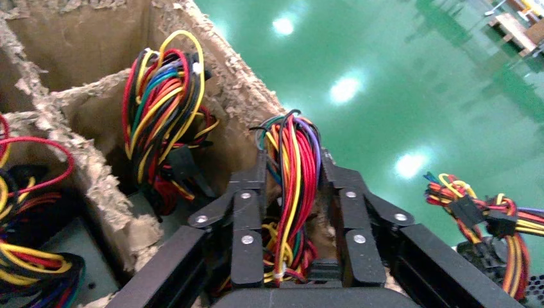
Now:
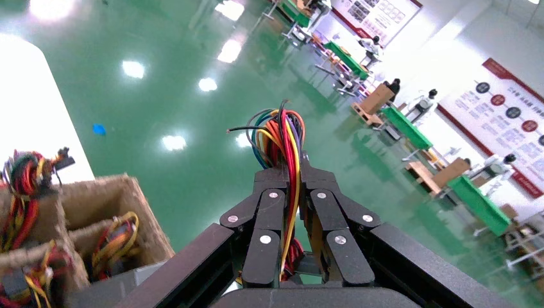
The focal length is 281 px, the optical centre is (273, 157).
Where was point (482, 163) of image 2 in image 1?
out of view
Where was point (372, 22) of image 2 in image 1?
out of view
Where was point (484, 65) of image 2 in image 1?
out of view
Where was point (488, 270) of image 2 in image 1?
out of view
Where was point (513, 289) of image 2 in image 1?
out of view
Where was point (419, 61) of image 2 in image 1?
out of view
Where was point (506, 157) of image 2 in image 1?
out of view
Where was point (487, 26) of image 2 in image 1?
out of view
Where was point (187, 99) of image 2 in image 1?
out of view
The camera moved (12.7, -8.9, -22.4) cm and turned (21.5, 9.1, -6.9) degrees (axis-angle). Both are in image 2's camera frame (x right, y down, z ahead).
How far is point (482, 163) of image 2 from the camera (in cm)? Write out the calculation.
Same point in image 1: out of view, so can't triangulate
Depth by eye ≈ 473.5 cm
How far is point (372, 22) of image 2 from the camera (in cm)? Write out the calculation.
Same point in image 1: out of view, so can't triangulate
Depth by eye ≈ 654.0 cm
